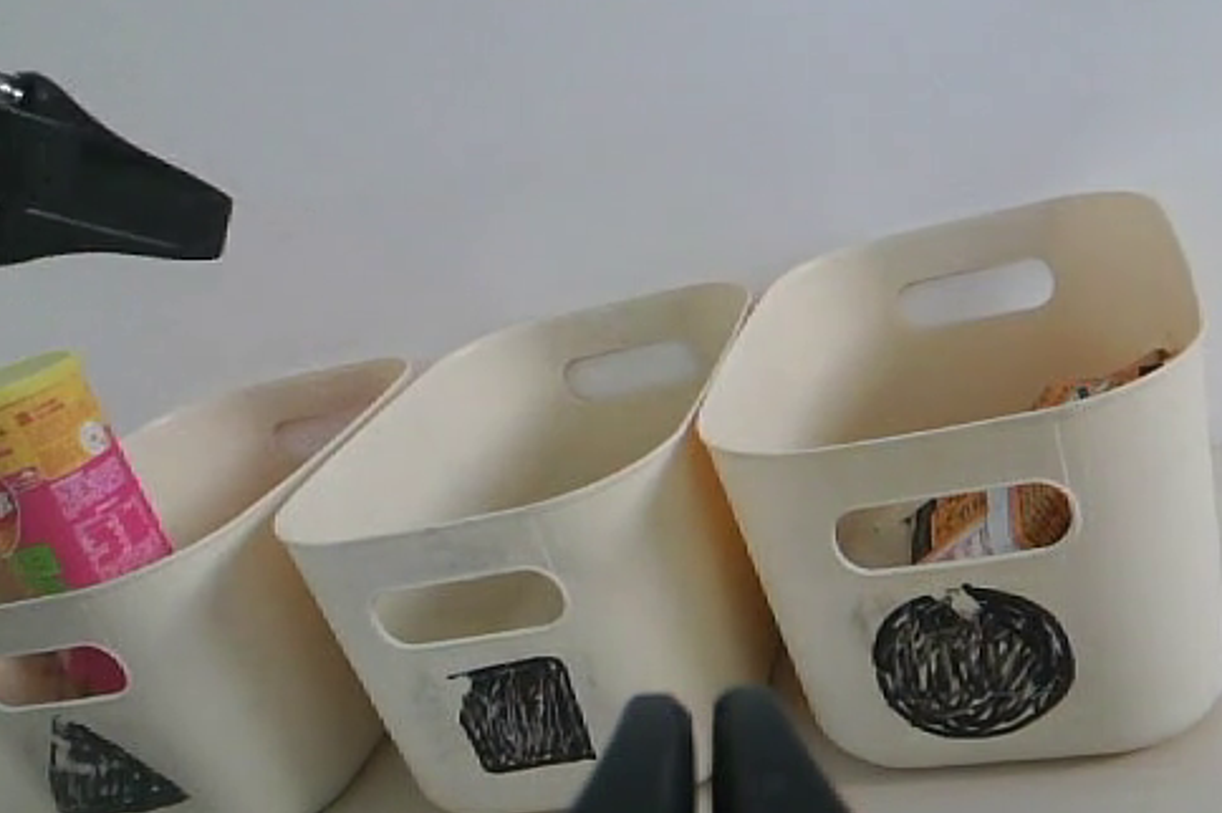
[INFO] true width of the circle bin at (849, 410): 156 mm.
